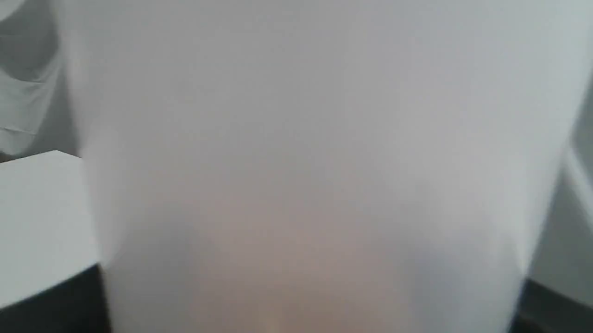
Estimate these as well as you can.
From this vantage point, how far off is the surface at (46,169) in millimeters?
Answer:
656 millimeters
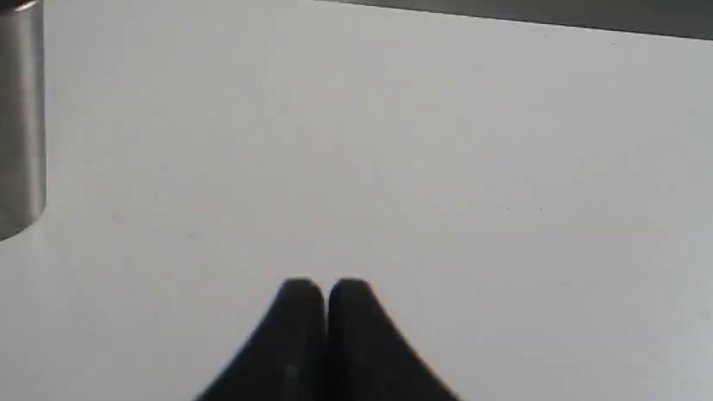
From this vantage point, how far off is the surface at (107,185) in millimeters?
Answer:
381 millimeters
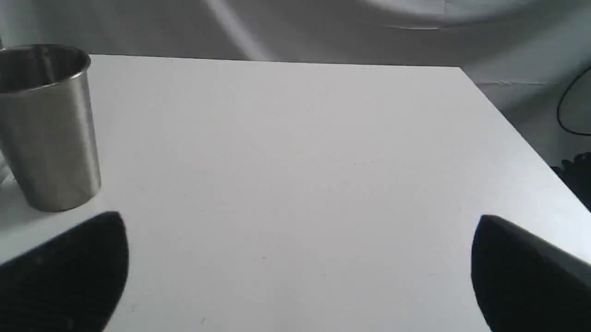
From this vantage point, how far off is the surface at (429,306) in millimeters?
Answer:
284 millimeters
